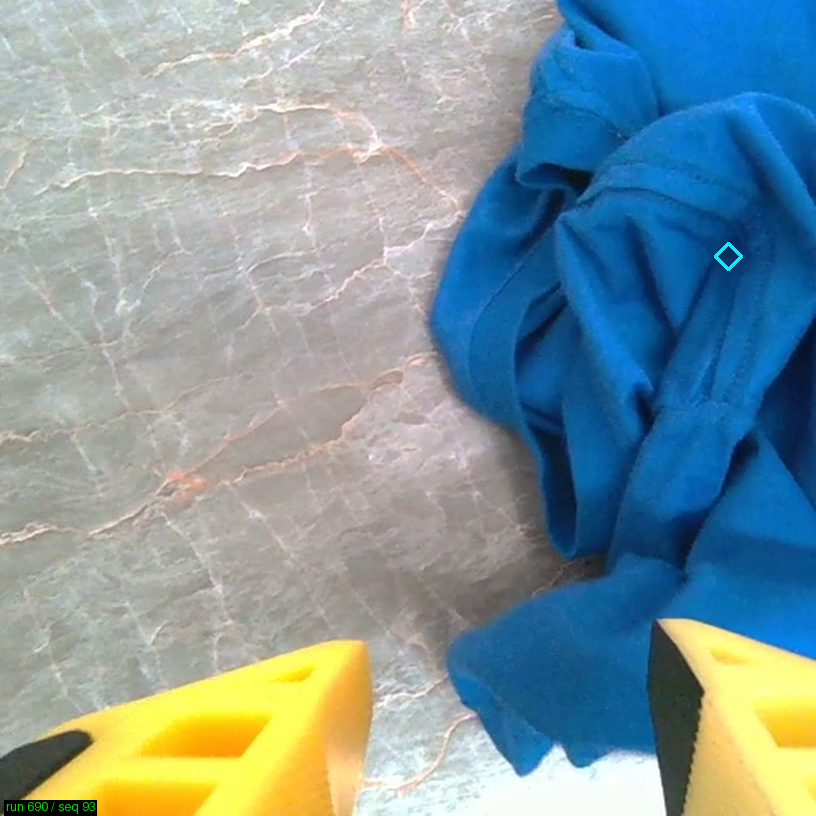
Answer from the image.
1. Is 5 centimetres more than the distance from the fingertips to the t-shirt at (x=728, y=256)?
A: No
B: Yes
A
